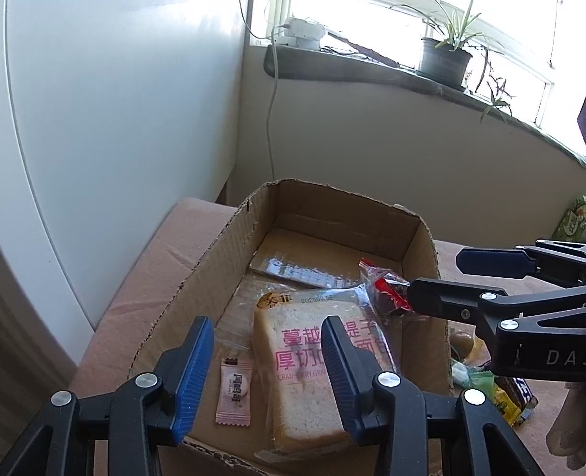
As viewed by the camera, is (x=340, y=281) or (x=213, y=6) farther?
(x=213, y=6)

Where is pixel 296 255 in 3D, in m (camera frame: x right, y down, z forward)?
(0.003, 0.018, 0.302)

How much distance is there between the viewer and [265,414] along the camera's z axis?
0.555ft

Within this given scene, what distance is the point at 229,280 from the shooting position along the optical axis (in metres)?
0.24

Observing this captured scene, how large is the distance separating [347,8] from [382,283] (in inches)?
54.72

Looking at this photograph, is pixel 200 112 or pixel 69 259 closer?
pixel 69 259

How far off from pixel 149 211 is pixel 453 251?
0.38m

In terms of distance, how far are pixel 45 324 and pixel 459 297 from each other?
0.23 m

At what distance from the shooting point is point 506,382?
0.19 meters

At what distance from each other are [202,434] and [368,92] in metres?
0.71

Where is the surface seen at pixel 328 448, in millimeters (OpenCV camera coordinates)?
(23, 120, 138)

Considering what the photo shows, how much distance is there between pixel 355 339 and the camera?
7.06 inches

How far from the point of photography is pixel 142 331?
207mm

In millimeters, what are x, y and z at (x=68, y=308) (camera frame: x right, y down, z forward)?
(-154, 48, 158)

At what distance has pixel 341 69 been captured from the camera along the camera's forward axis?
1.989 ft

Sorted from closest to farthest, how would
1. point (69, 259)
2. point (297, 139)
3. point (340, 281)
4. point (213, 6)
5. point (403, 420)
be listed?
point (403, 420), point (69, 259), point (340, 281), point (213, 6), point (297, 139)

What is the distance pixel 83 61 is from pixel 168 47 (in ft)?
0.47

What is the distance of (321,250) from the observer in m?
0.32

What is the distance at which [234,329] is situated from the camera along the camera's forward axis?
8.75 inches

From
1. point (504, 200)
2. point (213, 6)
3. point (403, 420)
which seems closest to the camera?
point (403, 420)

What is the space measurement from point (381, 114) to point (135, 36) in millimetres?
601

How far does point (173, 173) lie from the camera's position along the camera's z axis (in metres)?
0.35

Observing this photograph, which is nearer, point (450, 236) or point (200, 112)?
point (200, 112)
